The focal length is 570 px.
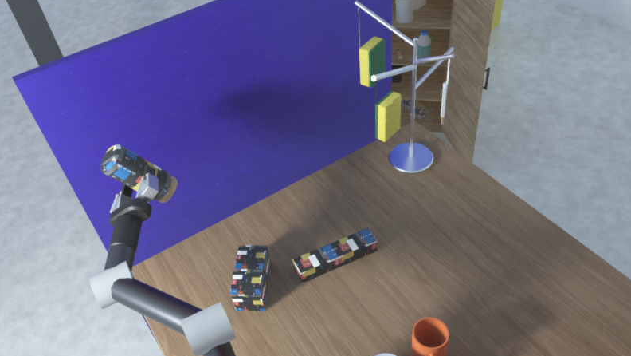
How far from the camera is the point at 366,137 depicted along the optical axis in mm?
1785

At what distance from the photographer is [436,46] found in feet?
8.958

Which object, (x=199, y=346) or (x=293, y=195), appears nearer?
(x=199, y=346)

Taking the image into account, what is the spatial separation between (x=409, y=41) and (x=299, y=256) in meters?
0.547

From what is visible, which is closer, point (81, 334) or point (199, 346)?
point (199, 346)

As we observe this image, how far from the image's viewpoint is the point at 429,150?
61.03 inches

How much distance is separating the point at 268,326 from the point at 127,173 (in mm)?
435

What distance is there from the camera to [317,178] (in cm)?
153.1

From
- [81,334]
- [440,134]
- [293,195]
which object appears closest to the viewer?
[293,195]

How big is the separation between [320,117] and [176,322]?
859mm

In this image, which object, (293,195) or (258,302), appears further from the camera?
(293,195)

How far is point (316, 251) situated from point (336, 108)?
0.498m

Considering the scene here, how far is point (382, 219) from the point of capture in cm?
140.6

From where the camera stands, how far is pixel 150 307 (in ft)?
3.060

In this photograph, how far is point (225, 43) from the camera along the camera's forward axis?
131.4 cm

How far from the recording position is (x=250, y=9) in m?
1.301

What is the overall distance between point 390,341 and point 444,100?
563 millimetres

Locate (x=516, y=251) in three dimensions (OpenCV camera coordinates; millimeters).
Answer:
(456, 167, 1302)

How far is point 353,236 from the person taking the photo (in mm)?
1324

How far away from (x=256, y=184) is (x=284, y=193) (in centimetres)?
15.7

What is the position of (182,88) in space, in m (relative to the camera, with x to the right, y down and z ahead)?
(-0.308, -0.207, 1.314)

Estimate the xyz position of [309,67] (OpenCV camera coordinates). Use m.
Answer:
(-0.016, -0.288, 1.495)

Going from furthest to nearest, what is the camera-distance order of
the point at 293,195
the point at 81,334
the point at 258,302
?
the point at 81,334, the point at 293,195, the point at 258,302
